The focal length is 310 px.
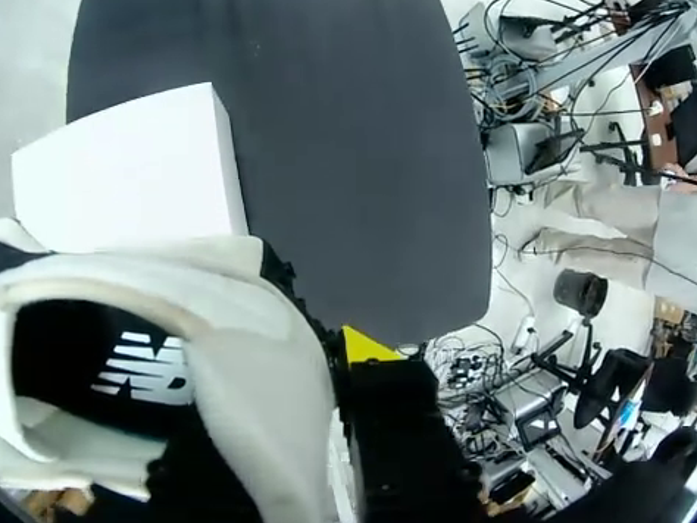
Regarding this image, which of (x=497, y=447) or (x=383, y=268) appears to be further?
(x=497, y=447)

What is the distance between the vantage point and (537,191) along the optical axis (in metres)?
1.29

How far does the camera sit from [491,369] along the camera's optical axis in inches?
60.32

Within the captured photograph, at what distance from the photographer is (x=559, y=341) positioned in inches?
63.06

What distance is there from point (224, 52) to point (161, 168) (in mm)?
248

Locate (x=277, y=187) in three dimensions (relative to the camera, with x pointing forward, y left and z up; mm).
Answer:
(419, 100, 104)

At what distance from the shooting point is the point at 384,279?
18.89 inches

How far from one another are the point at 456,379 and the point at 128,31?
177.0cm

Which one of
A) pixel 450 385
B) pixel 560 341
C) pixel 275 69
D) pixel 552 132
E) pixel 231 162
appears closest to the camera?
pixel 231 162

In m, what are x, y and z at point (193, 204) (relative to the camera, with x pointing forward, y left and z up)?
(0.270, 0.150, 0.052)

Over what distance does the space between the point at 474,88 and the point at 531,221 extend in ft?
2.48

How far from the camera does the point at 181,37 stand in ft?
1.11

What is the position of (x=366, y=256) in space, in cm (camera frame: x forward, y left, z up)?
(46.6, -2.8, 0.8)

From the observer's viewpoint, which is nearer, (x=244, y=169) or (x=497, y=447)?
(x=244, y=169)

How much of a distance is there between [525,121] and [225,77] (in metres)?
1.18

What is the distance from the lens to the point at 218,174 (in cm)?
27.0

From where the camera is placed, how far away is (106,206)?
0.812 feet

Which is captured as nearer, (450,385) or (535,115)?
(535,115)

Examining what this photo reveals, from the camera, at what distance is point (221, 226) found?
0.921 feet

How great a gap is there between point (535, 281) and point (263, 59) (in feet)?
5.54

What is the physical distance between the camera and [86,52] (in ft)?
0.97

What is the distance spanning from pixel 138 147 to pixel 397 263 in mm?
389

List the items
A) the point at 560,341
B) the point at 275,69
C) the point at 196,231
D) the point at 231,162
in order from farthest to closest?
the point at 560,341 → the point at 275,69 → the point at 231,162 → the point at 196,231
